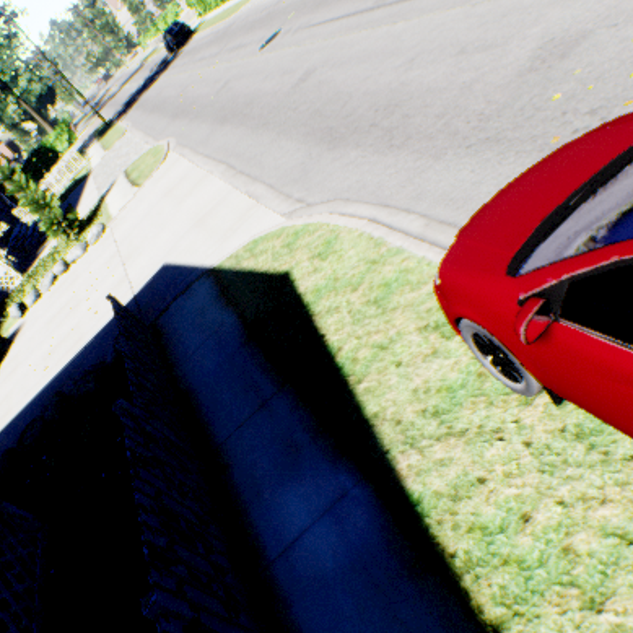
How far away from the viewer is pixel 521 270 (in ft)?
10.3

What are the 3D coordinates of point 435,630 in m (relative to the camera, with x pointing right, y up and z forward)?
(0.73, -1.93, 3.04)

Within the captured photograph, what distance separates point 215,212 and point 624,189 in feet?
30.6

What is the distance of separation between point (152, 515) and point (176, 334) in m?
4.92

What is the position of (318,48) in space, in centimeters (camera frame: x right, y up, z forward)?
(-6, 705, 1516)

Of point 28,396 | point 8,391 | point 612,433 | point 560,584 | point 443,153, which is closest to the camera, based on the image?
point 560,584

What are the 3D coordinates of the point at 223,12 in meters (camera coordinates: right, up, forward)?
(-6.77, 21.00, 39.50)

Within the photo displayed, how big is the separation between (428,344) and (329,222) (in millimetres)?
3334

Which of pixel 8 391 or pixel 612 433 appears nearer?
pixel 612 433

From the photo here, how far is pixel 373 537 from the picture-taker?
373 centimetres

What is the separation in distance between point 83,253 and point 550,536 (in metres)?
17.5

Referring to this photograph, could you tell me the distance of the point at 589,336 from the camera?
2.66 m

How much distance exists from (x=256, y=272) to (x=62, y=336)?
7398 mm

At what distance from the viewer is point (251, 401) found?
5.82m

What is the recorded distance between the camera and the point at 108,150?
105 feet

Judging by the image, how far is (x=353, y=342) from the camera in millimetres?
5445

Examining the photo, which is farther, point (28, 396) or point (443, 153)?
point (28, 396)

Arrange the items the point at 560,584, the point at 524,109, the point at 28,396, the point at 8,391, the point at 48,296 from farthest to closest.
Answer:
the point at 48,296
the point at 8,391
the point at 28,396
the point at 524,109
the point at 560,584

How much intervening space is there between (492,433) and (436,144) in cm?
482

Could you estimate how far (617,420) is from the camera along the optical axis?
2.82 m

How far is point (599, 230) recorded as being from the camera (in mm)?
2718

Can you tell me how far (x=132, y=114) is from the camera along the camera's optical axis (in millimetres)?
37368

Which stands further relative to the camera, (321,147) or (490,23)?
(321,147)
